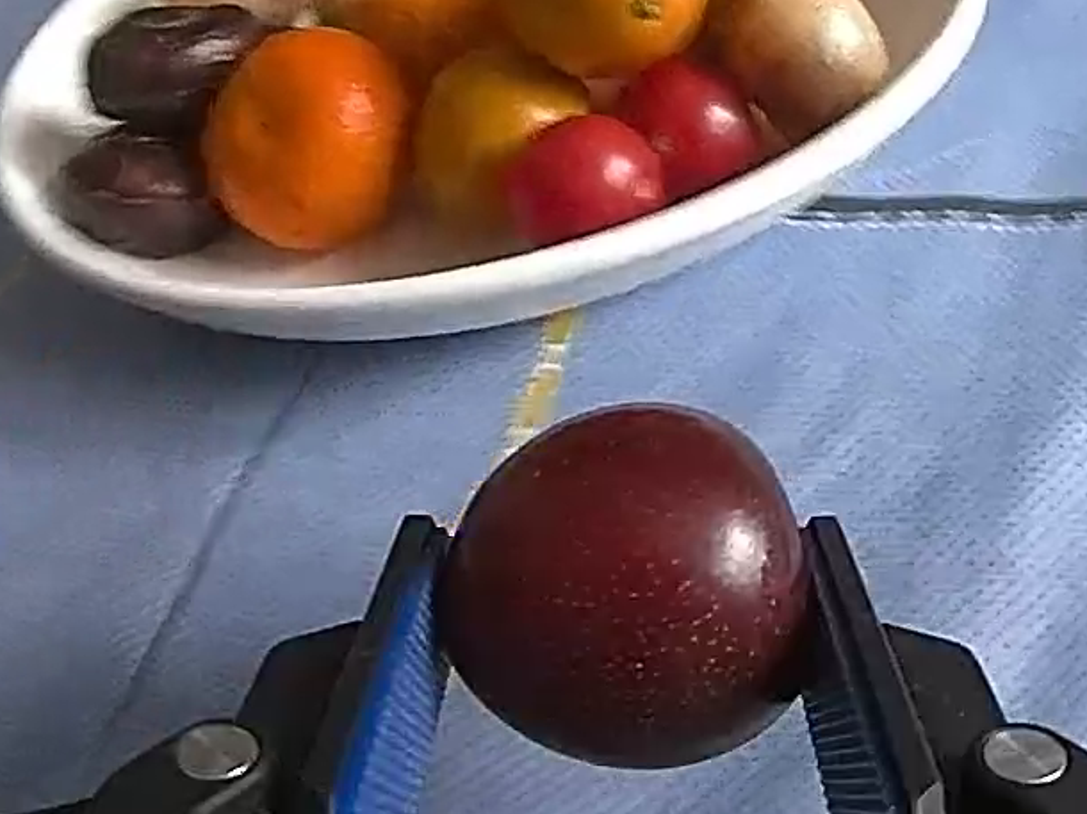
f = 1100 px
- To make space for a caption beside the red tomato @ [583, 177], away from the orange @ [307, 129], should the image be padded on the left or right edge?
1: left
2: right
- 2: right
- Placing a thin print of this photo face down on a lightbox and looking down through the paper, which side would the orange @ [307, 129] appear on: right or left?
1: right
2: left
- 1: right
